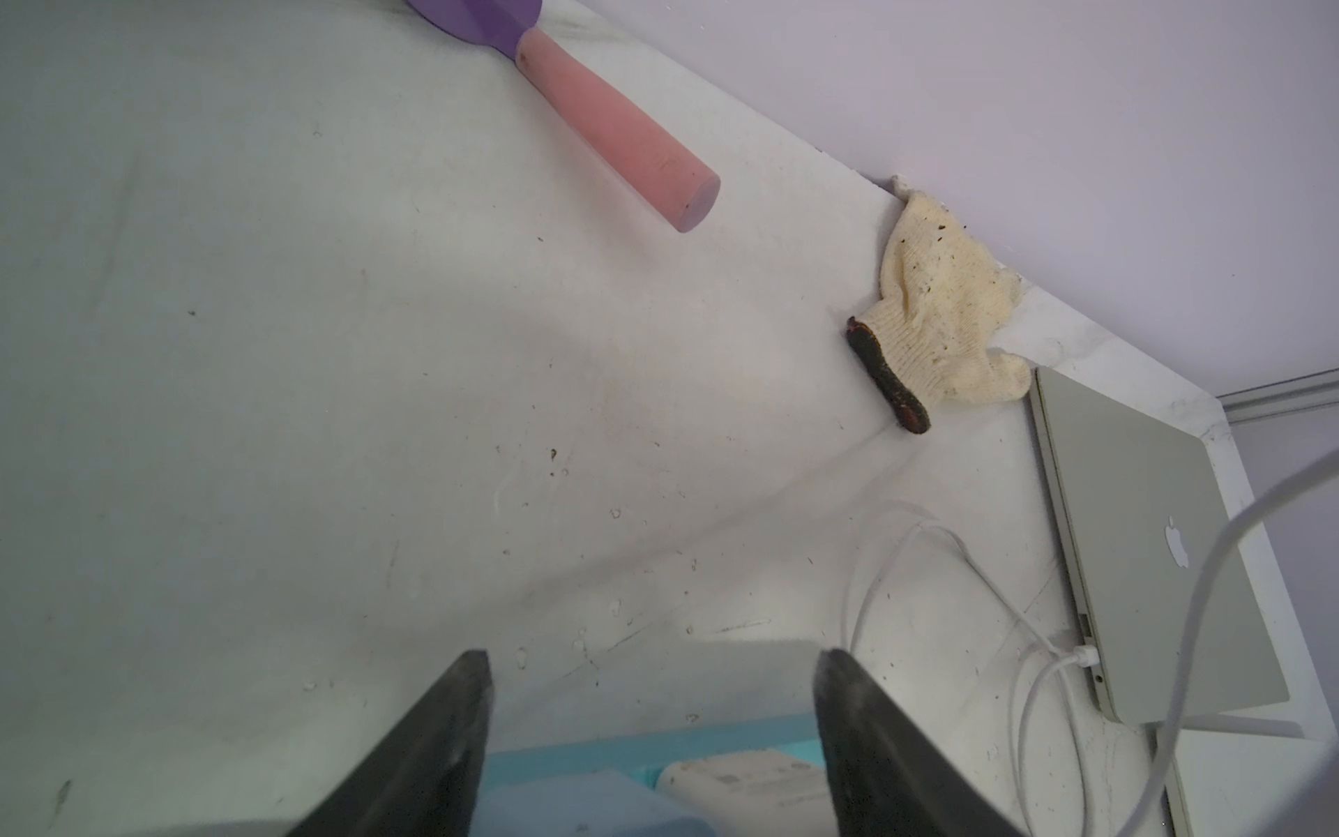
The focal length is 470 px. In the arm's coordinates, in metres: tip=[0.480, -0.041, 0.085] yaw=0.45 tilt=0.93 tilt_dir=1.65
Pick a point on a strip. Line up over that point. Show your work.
Strip: pixel (572, 754)
Where the gripper would land: (566, 653)
Offset right in the image ~ 0.004 m
Offset up in the image ~ -0.026 m
Image right, in the arm's axes = (cos(yaw), sin(yaw)) = (cos(0.45), sin(0.45)) = (0.900, 0.435)
Image up, in the arm's axes = (-sin(yaw), cos(yaw)) = (-0.435, 0.900)
Move = offset right * image right + offset up * image up = 0.004 * (0.900, 0.435) + (-0.026) * (-0.435, 0.900) = (0.015, -0.022) m
Goal = tip + move = (0.480, -0.041) + (0.015, -0.022) = (0.495, -0.063) m
Distance to move = sqrt(0.015**2 + (-0.022)**2) = 0.027 m
Lined up before the move (within 0.02 m)? 0.027 >= 0.02, so no
